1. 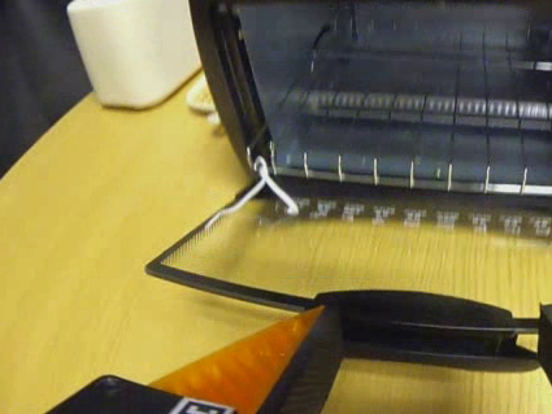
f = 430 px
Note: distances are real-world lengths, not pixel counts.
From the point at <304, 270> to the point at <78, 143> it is 33.3 centimetres.
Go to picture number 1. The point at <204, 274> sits 29.4 centimetres from the camera.
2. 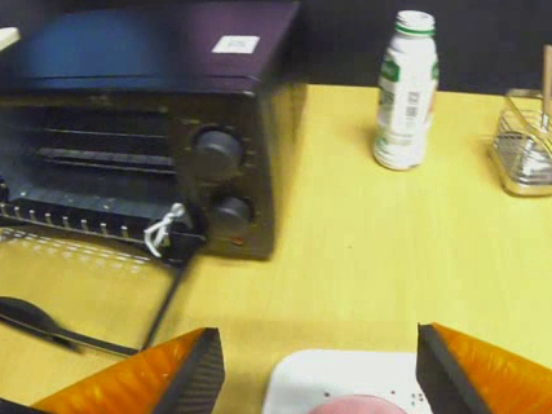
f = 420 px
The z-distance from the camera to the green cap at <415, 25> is 36.4 centimetres.
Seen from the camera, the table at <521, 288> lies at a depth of 33.6 centimetres.
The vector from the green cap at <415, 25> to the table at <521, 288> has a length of 30.8 centimetres.
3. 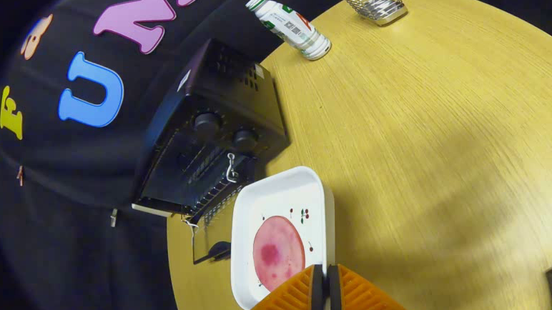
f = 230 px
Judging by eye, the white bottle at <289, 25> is 36.0 centimetres from the camera.
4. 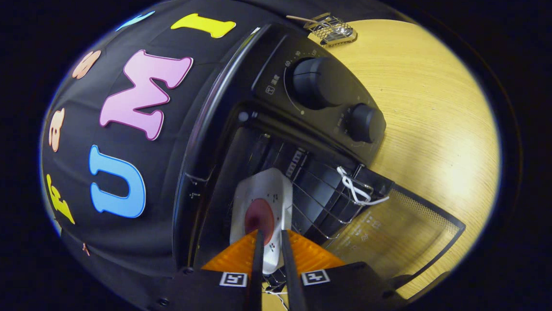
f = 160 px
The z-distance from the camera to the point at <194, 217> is 8.4 centimetres.
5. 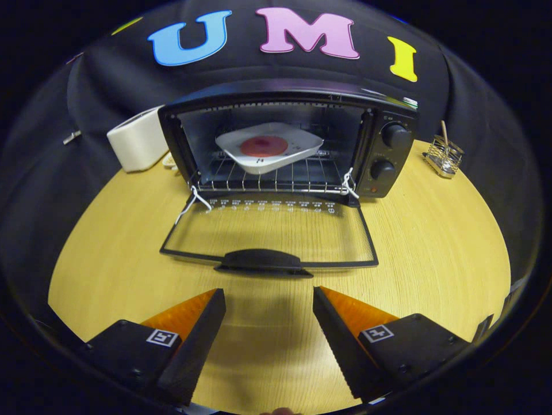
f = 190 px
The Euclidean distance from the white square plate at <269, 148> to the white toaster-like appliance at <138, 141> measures 32.0 centimetres.
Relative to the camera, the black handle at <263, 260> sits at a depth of 18.7 centimetres.
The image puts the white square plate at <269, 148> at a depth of 27.8 centimetres.
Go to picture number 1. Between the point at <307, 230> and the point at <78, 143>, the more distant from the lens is the point at <78, 143>.
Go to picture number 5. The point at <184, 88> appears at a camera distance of 47.9 centimetres.
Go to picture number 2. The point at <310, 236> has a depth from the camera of 40.3 centimetres.
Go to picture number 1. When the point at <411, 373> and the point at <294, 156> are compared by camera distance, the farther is the point at <294, 156>.
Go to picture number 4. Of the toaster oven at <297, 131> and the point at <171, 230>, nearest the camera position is the toaster oven at <297, 131>.
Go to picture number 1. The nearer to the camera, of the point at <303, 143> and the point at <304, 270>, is the point at <304, 270>.
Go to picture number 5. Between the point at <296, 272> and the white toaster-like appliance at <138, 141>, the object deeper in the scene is the white toaster-like appliance at <138, 141>.
